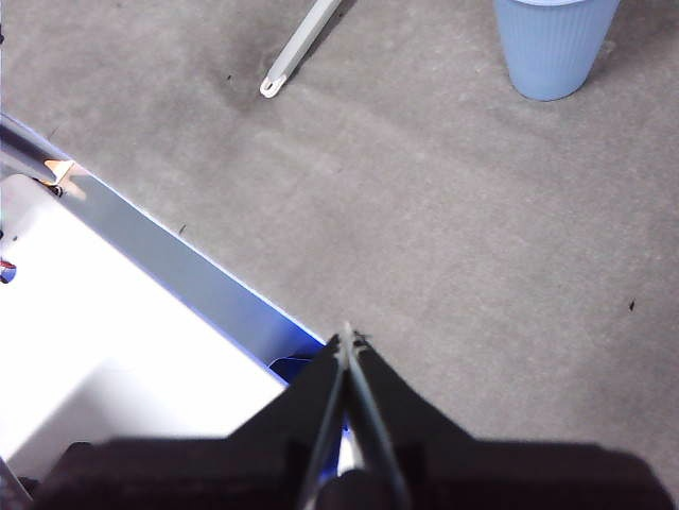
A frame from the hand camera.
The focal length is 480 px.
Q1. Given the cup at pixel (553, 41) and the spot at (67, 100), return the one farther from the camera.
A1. Probably the spot at (67, 100).

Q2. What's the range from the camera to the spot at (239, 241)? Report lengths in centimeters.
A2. Depth: 40.1 cm.

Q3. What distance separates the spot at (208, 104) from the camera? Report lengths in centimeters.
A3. Roughly 45.9 cm from the viewpoint.

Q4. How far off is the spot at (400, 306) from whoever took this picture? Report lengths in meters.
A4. Roughly 0.343 m from the viewpoint.

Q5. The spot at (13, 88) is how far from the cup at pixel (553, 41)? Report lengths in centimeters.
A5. Somewhere around 58.8 cm.

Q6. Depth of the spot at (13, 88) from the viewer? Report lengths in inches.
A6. 22.1 in from the camera.

